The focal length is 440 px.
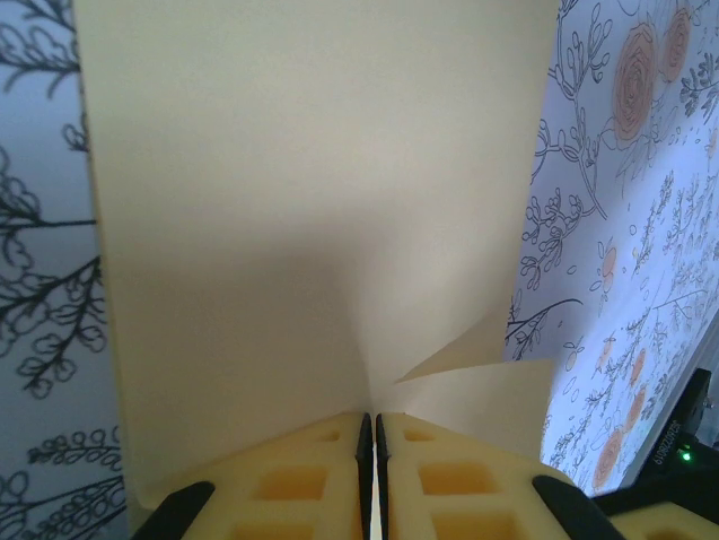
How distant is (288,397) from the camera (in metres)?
0.080

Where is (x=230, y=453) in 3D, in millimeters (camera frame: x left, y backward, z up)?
(22, -75, -31)

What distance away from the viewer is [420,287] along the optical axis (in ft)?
0.319

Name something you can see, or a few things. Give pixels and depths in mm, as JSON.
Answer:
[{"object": "sheet", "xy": [315, 202], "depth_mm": 74}, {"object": "flowered cloth", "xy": [631, 225], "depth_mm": 182}]

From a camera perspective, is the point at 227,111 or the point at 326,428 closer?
the point at 227,111

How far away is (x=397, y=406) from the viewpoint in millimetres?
102

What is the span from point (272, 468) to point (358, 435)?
0.052 ft

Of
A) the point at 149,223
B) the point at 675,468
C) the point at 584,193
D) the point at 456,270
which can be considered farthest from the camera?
the point at 675,468

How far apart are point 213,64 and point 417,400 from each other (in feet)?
0.272

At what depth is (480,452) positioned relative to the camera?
0.071 meters

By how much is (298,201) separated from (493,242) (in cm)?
6.0

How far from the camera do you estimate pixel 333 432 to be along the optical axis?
0.080 metres

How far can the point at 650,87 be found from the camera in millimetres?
163

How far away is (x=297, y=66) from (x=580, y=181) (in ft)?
0.358

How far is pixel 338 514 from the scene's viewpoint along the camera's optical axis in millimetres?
56

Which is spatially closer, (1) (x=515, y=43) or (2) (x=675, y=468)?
(1) (x=515, y=43)

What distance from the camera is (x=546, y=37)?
0.353 ft

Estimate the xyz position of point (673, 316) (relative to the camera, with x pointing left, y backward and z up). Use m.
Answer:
(-0.202, -0.277, -0.030)
